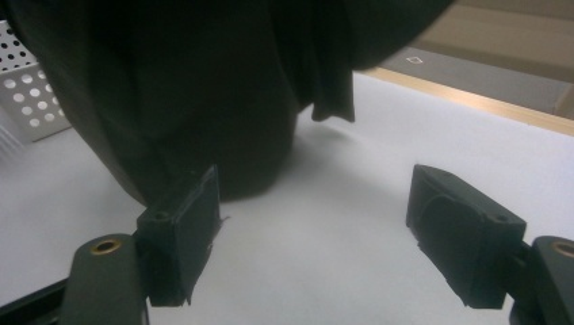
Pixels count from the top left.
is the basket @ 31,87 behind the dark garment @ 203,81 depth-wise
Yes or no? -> yes
